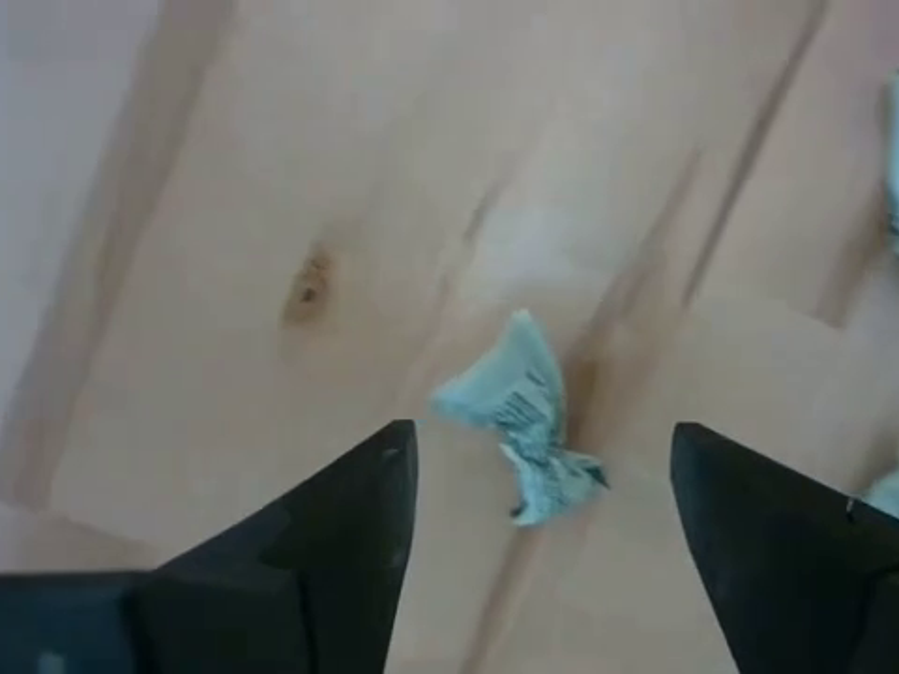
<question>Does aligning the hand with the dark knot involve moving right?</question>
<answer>Nope</answer>
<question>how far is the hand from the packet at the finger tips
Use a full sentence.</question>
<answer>The packet is located 3.3 centimetres from the end effector's fingertips.</answer>
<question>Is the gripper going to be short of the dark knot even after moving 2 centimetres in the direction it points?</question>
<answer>Yep</answer>
